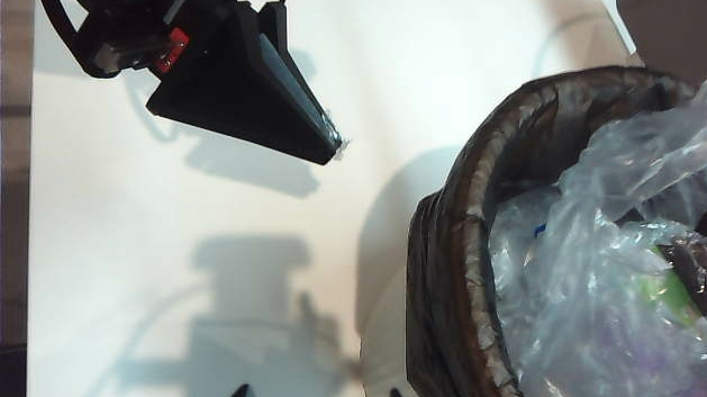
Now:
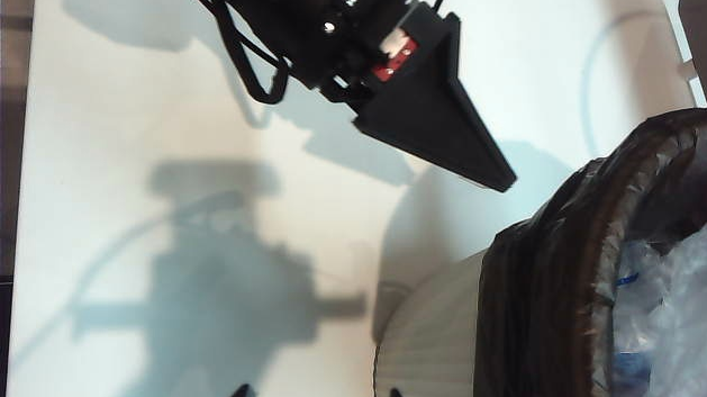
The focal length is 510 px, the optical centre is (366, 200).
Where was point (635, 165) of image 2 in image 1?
[501, 118]
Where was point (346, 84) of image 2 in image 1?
moved
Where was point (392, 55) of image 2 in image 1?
moved
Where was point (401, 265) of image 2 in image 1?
[378, 265]
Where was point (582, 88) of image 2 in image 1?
hidden
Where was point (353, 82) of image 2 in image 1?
moved
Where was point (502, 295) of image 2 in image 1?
[419, 243]
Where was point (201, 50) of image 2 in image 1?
hidden
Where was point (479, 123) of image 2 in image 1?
moved
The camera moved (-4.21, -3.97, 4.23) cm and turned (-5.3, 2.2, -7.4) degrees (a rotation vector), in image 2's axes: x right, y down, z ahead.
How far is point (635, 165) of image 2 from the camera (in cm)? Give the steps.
Same point in image 1: (501, 118)
Lens distortion: small
With the camera's turn undone = (501, 118) rotated by (5.3, -2.2, 7.4) degrees = (495, 87)
Shift in x = 495 − 635 = -140 px
Pixels from centre = 495 − 366 = 129 px
Depth = (focal length × move right − pixels from centre × move ahead) ÷ shift = (510 × (-4.21) − 129 × 4.23) ÷ (-140) = (-2147.1 − 545.67) ÷ (-140) = -2692.77 ÷ (-140) = 19.2 cm
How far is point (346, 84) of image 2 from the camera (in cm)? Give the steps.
Same point in image 1: it moved, so can't triangulate
Estimated depth ≈ 22.0 cm
